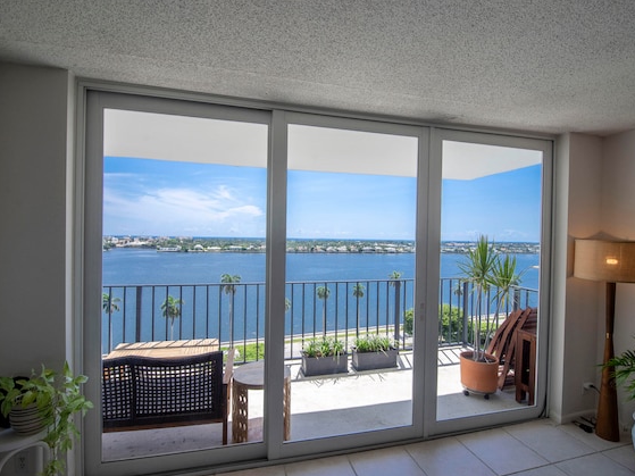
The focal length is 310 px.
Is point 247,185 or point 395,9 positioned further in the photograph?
point 247,185

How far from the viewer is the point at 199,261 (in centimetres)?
205

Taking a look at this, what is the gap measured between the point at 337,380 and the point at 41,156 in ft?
8.09

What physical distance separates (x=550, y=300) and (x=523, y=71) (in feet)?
6.73

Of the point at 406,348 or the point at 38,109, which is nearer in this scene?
the point at 38,109

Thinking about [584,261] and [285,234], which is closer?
[285,234]

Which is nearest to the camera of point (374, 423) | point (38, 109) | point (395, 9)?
point (395, 9)

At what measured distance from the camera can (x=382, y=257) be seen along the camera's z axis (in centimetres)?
242

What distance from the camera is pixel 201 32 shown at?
1355mm

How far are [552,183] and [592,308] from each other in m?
1.14

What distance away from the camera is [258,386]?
216 cm

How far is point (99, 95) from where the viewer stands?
1.84 meters

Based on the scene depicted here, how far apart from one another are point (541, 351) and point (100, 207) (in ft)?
11.9

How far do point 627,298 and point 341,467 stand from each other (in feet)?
8.77

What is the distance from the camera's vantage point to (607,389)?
253cm

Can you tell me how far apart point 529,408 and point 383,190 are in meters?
2.32

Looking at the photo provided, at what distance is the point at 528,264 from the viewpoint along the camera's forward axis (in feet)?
9.18

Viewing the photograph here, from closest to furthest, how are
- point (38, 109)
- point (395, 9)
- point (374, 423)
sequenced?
point (395, 9) < point (38, 109) < point (374, 423)

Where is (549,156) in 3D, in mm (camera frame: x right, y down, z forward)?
(2031, -719, 2839)

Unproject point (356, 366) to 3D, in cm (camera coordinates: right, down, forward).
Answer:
(31, 105, 255)

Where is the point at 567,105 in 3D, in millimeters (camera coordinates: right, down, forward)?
(1653, -882, 2148)

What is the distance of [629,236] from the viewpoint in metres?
2.69

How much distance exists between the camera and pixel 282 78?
1.78 metres
